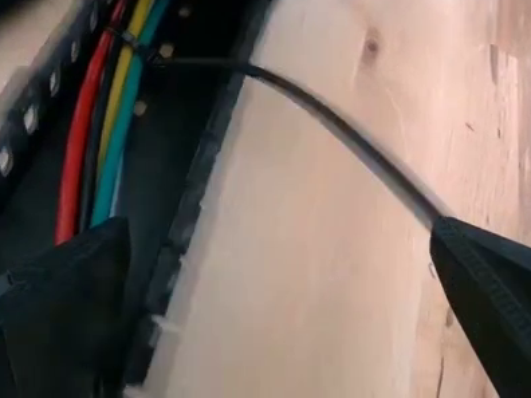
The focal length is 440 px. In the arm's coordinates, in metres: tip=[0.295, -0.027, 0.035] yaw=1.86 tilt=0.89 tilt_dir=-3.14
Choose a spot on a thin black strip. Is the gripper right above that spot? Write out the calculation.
Thin black strip: at (351, 145)
Where the gripper would land: (238, 273)
Offset right in the image ~ 0.045 m
Offset up in the image ~ 0.054 m
Image right, in the arm's axes = (cos(yaw), sin(yaw)) = (cos(1.86), sin(1.86)) = (-0.285, 0.958)
Image up, in the arm's axes = (-sin(yaw), cos(yaw)) = (-0.958, -0.285)
Move = offset right * image right + offset up * image up = 0.045 * (-0.285, 0.958) + 0.054 * (-0.958, -0.285) = (-0.065, 0.028) m
New position = tip + move = (0.295, -0.027) + (-0.065, 0.028) = (0.230, 0.001) m
Distance to move = sqrt((-0.065)**2 + 0.028**2) = 0.071 m
Lined up (within 0.02 m)? 0.071 >= 0.02, so no
